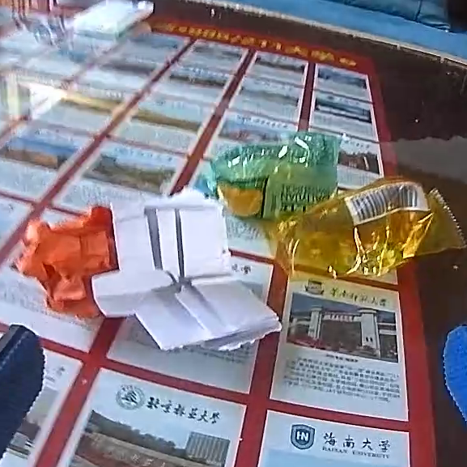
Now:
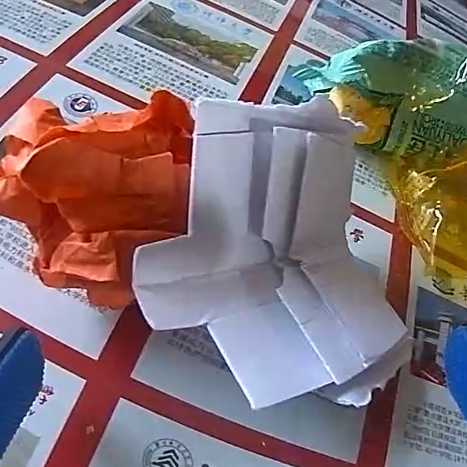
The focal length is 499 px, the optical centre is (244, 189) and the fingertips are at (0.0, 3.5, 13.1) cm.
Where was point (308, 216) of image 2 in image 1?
[191, 256]
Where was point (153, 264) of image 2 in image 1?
[101, 287]
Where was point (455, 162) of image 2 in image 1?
[310, 210]
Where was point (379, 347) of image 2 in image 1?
[245, 321]
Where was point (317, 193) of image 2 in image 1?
[195, 243]
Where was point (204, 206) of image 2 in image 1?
[126, 256]
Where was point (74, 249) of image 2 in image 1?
[64, 285]
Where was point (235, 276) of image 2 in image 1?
[151, 292]
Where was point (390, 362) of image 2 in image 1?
[258, 330]
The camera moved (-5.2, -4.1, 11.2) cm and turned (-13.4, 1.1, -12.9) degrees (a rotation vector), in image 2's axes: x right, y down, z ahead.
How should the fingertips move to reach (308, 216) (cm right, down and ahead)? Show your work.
Match in image 1: (191, 256)
Lens distortion: small
Without the rotation = (191, 256) rotated by (13.4, -1.1, 12.9) degrees = (181, 125)
Shift in x = 181 - 308 = -127 px
Pixels from centre = 181 - 244 = -63 px
Depth = (focal length * move right - pixels from centre * move ahead) / shift = (499 * (-5.2) - (-63) * 11.2) / (-127) = (-2594.8 - (-705.6)) / (-127) = -1889.2 / (-127) = 14.9 cm
Right of the camera = (x - centre x) * depth / focal length = (308 - 244) * 14.9 / 499 = 1.9 cm
Down from the camera = (y - centre y) * depth / focal length = (216 - 189) * 14.9 / 499 = 0.8 cm
Offset = (right, down, depth) - fingertips = (1.9, 0.8, 14.9) - (0.0, 3.5, 13.1) = (1.9, -2.7, 1.8) cm
Would closing now pinch that exact spot? no
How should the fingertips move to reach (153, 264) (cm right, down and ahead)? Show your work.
Match in image 1: (101, 287)
Lens distortion: small
Without the rotation = (101, 287) rotated by (13.4, -1.1, 12.9) degrees = (87, 135)
Shift in y = 135 - 264 = -129 px
Pixels from centre = 135 - 189 = -54 px
Depth = (focal length * move down - pixels from centre * move ahead) / shift = (499 * (-4.1) - (-54) * 11.2) / (-129) = (-2045.9 - (-604.8)) / (-129) = -1441.1 / (-129) = 11.2 cm
Right of the camera = (x - centre x) * depth / focal length = (153 - 244) * 11.2 / 499 = -2.0 cm
Down from the camera = (y - centre y) * depth / focal length = (264 - 189) * 11.2 / 499 = 1.7 cm
Offset = (right, down, depth) - fingertips = (-2.0, 1.7, 11.2) - (0.0, 3.5, 13.1) = (-2.0, -1.8, -1.9) cm
Would closing now pinch that exact spot? no
